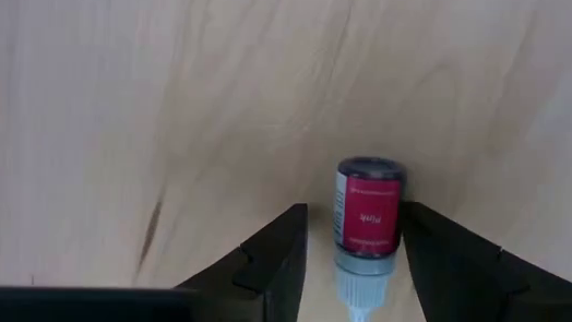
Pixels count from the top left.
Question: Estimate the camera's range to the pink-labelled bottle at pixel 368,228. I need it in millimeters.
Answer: 96 mm

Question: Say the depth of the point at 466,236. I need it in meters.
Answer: 0.078 m

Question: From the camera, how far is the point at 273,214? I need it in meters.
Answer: 0.093 m

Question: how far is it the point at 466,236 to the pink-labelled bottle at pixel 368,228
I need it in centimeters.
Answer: 2.6 cm

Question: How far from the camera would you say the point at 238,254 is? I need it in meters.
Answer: 0.073 m

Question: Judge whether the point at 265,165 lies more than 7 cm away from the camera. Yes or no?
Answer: yes

